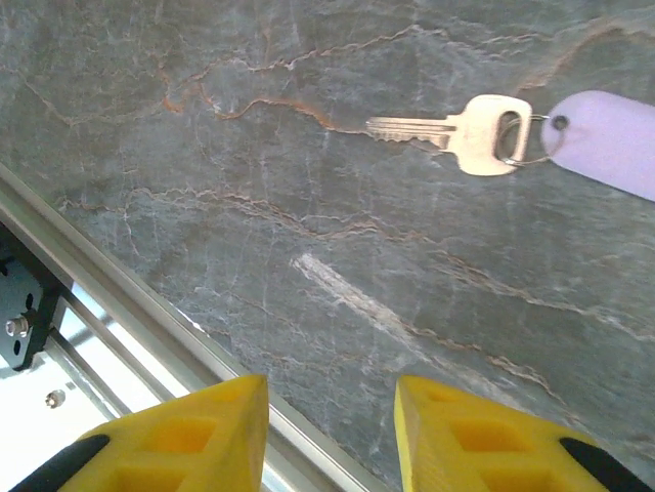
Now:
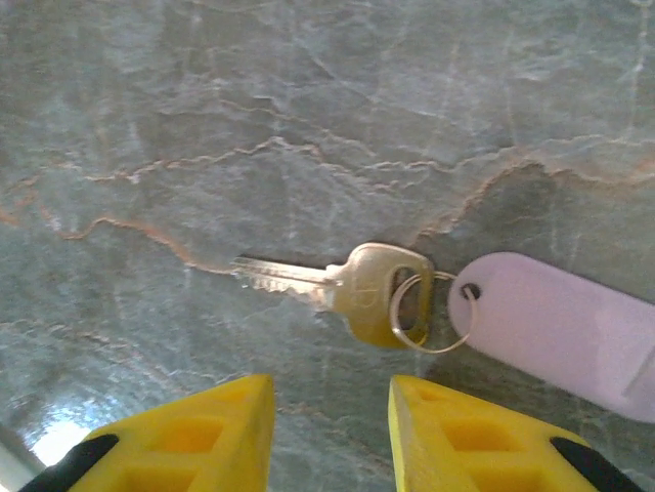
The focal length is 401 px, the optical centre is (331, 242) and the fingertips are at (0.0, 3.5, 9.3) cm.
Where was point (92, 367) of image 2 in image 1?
[230, 222]
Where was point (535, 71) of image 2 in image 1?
out of view
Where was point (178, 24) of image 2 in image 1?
out of view
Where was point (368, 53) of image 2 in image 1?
out of view
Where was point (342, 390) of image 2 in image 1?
[448, 216]
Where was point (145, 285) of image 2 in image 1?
[289, 149]
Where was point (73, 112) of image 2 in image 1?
[244, 19]
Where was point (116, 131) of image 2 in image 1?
[279, 31]
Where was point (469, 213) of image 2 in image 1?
[561, 70]
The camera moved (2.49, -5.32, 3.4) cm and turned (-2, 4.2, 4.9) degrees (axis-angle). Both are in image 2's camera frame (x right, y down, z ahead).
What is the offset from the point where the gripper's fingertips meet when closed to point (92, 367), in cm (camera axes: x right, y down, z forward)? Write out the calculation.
Match in image 1: (230, 222)
Lens distortion: small
Without the rotation = (230, 222) rotated by (2, -4.2, -4.9) degrees = (196, 218)
Parallax in y = 218 - 367 = -149 px
Pixels from centre = 218 - 242 = -24 px
Depth = (focal length * move down - pixels from centre * move ahead) / parallax = (401 * (-5.32) - (-24) * 3.4) / (-149) = (-2133.32 - (-81.6)) / (-149) = -2051.72 / (-149) = 13.8 cm
Right of the camera = (x - centre x) * depth / focal length = (92 - 331) * 13.8 / 401 = -8.2 cm
Down from the camera = (y - centre y) * depth / focal length = (367 - 242) * 13.8 / 401 = 4.3 cm
Offset = (right, down, depth) - fingertips = (-8.2, 4.3, 13.8) - (0.0, 3.5, 9.3) = (-8.2, 0.8, 4.5) cm
Would closing now pinch that exact spot? no
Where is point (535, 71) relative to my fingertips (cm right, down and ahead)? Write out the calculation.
Match in image 1: out of view, so can't triangulate
Depth: about 7.5 cm
Right of the camera = (x - centre x) * depth / focal length = (535 - 331) * 7.5 / 401 = 3.8 cm
Down from the camera = (y - centre y) * depth / focal length = (71 - 242) * 7.5 / 401 = -3.2 cm
Offset = (right, down, depth) - fingertips = (3.8, -3.2, 7.5) - (0.0, 3.5, 9.3) = (3.8, -6.7, -1.8) cm
Would closing now pinch that exact spot? no
